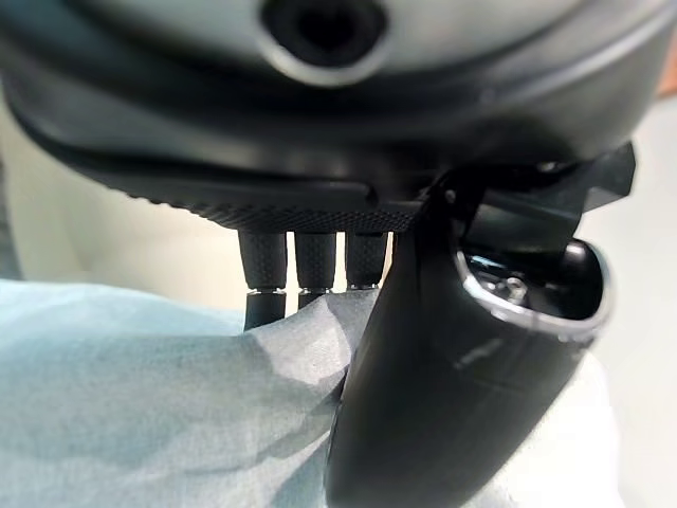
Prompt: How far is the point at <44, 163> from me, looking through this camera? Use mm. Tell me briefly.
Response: Relative to the camera, the point at <44, 163> sits at a depth of 313 mm.

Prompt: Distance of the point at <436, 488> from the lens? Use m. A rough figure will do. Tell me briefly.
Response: The point at <436, 488> has a depth from the camera of 0.09 m.

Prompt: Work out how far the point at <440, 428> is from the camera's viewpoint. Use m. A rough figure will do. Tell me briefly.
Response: From where the picture was taken, the point at <440, 428> is about 0.08 m away.

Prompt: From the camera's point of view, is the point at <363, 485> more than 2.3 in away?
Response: Yes

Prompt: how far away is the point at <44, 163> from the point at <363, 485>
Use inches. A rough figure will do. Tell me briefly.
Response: The distance separating the point at <363, 485> and the point at <44, 163> is roughly 16 in.

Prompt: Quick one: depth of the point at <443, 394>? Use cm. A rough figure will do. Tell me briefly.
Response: From where the picture was taken, the point at <443, 394> is about 8 cm away.

